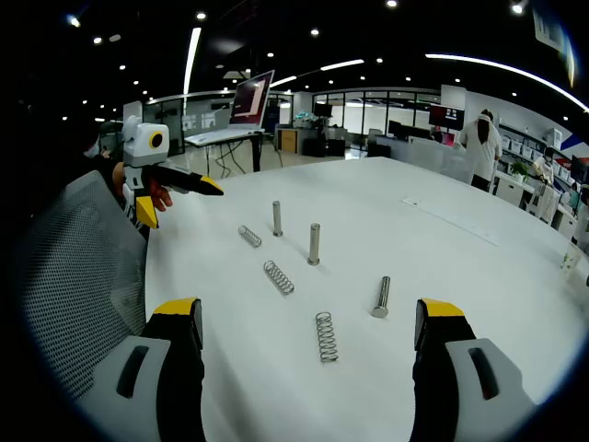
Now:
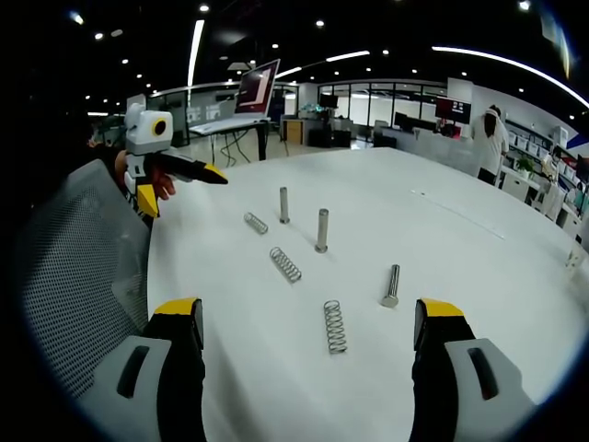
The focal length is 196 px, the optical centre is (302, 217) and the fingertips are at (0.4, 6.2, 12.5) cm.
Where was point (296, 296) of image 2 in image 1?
[289, 308]
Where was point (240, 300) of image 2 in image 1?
[236, 311]
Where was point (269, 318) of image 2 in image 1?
[264, 328]
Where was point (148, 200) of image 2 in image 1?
[147, 211]
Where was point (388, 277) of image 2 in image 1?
[379, 288]
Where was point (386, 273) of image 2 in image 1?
[376, 285]
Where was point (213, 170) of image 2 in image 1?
[209, 182]
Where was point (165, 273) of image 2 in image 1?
[162, 283]
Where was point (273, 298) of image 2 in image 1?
[267, 310]
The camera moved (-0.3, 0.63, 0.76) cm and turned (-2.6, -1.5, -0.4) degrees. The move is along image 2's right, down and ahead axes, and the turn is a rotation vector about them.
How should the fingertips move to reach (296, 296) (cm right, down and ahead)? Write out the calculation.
In image 1: (289, 308)
Lens distortion: small
Without the rotation = (289, 308) rotated by (2.6, 1.5, 0.4) degrees = (294, 297)
Disparity in x = 294 - 296 = -2 px, too small to triangulate
Depth by eye ≈ 18.9 cm
Right of the camera ≈ -0.6 cm
Down from the camera ≈ 8.1 cm
From the fingertips = (right, down, depth) - fingertips = (-0.6, 8.1, 18.9) - (0.4, 6.2, 12.5) = (-1.0, 1.9, 6.4) cm
Between the fingers? no
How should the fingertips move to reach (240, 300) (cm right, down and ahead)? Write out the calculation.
In image 1: (236, 311)
Lens distortion: too large to triangulate
Depth by eye ≈ 18.2 cm
Right of the camera ≈ -6.4 cm
Down from the camera ≈ 8.6 cm
From the fingertips = (right, down, depth) - fingertips = (-6.4, 8.6, 18.2) - (0.4, 6.2, 12.5) = (-6.8, 2.4, 5.7) cm
Between the fingers? no
